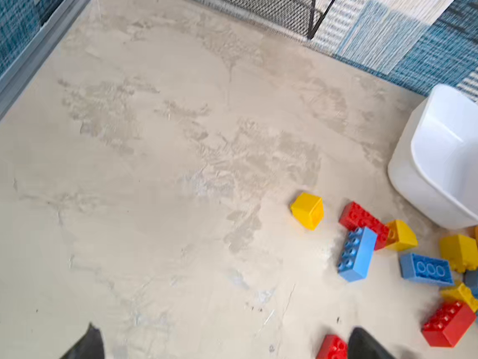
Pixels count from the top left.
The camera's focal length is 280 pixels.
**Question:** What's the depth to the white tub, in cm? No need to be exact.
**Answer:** It's roughly 52 centimeters from the lens.

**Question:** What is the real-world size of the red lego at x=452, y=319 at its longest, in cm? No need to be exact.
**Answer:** About 7 centimeters.

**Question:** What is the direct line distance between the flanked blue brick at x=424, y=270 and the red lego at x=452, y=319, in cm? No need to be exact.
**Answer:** About 6 centimeters, straight-line.

